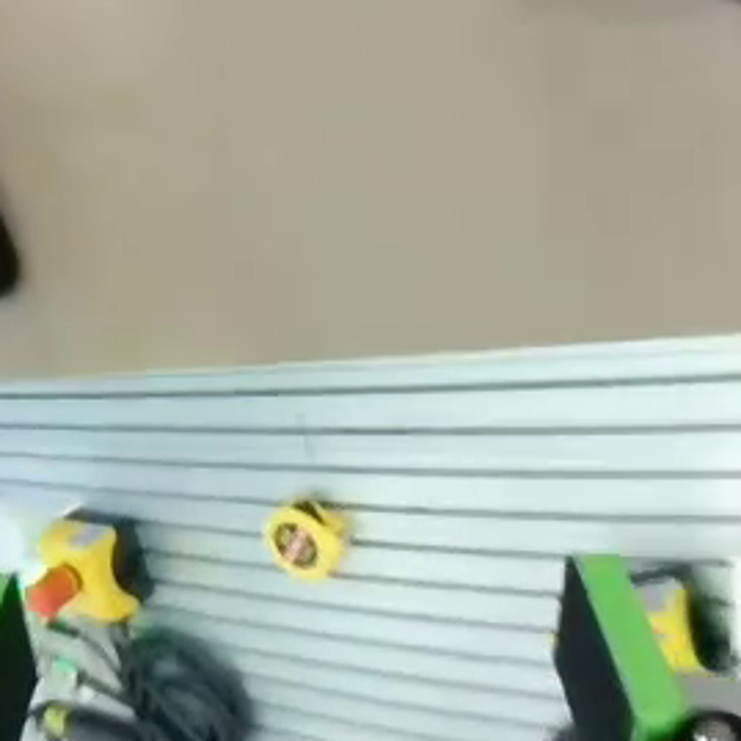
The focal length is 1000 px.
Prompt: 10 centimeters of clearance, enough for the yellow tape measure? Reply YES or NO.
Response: YES

